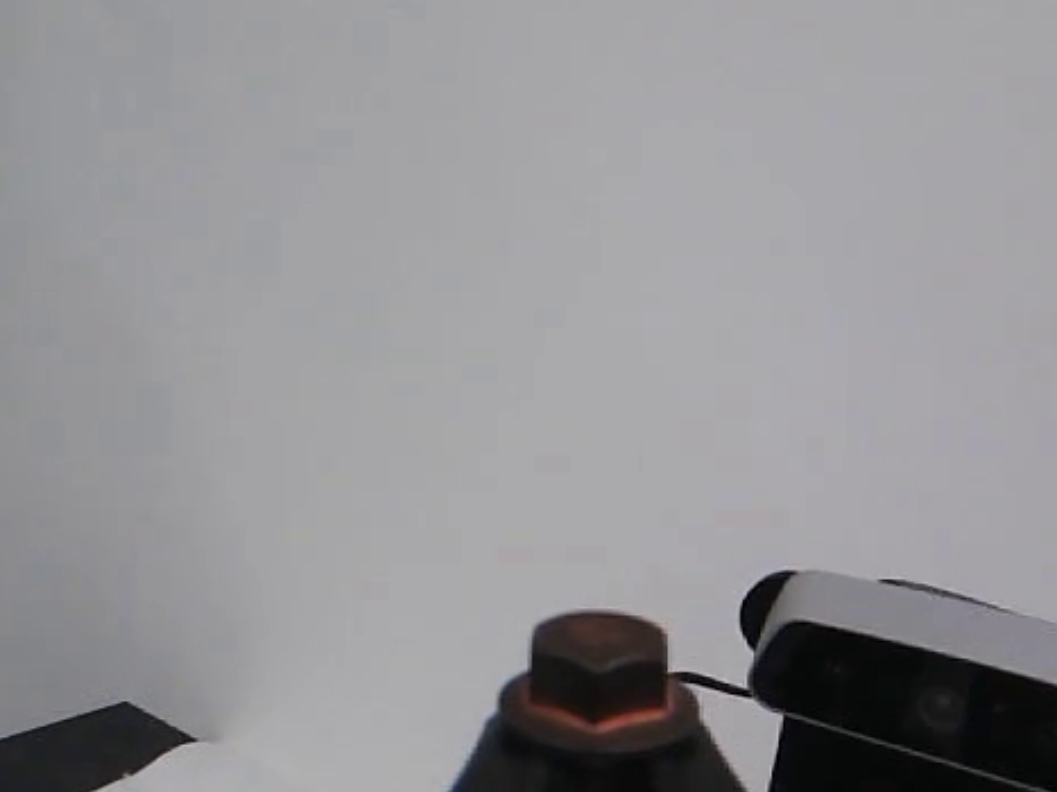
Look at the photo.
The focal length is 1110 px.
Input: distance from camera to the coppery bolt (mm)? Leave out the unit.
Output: 105
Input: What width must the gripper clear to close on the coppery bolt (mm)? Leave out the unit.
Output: 13
